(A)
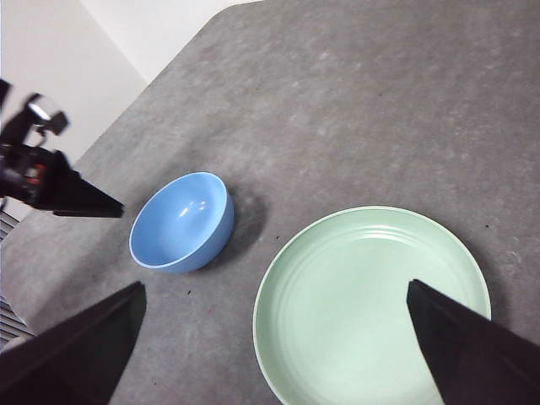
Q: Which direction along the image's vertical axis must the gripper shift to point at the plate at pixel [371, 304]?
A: down
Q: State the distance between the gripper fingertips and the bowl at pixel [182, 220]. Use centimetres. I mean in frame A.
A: 40.2 cm
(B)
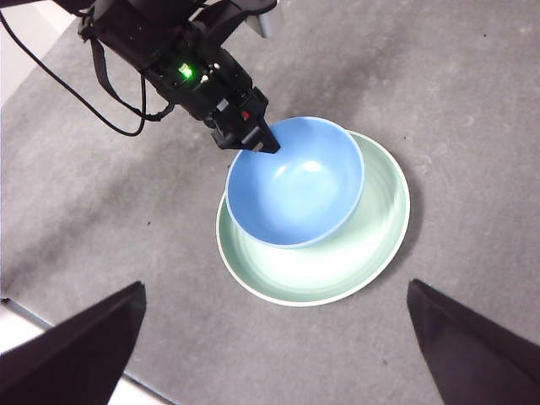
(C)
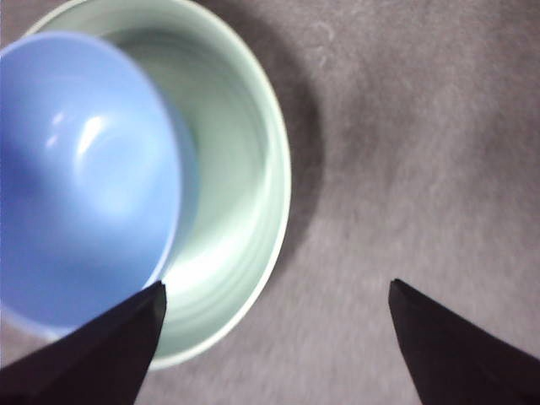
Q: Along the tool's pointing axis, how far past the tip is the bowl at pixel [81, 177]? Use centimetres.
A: 12.4 cm
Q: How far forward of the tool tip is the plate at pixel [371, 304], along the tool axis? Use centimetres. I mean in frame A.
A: 18.0 cm
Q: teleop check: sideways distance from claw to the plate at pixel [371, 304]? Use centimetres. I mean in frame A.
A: right by 8.4 cm
